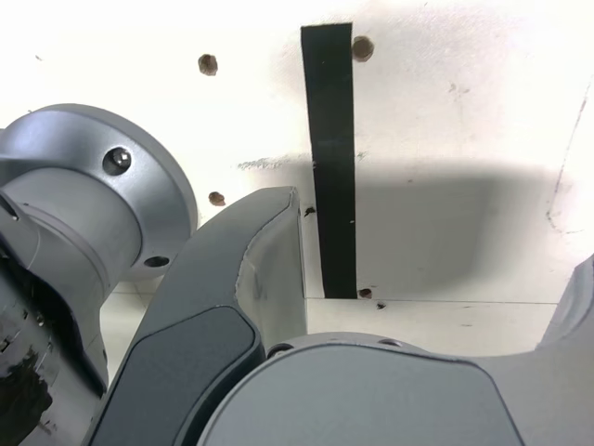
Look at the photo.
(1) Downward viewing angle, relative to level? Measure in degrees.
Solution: 55
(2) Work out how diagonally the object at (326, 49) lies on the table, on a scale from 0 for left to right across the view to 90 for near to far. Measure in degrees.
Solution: 84
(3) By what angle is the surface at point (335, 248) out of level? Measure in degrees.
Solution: 0
